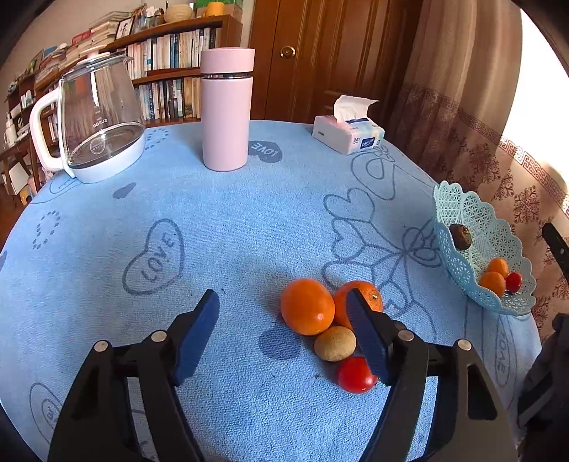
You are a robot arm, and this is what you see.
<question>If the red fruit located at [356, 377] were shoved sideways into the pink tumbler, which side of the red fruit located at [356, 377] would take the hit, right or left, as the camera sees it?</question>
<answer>left</answer>
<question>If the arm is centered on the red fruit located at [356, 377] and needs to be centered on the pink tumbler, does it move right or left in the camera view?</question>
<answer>left</answer>
